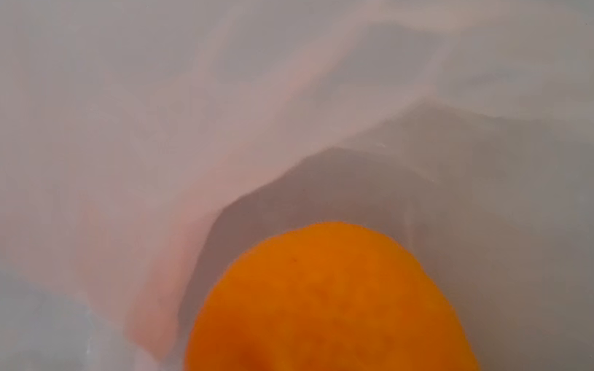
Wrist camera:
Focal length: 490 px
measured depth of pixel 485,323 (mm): 117
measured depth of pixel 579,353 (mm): 108
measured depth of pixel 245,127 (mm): 156
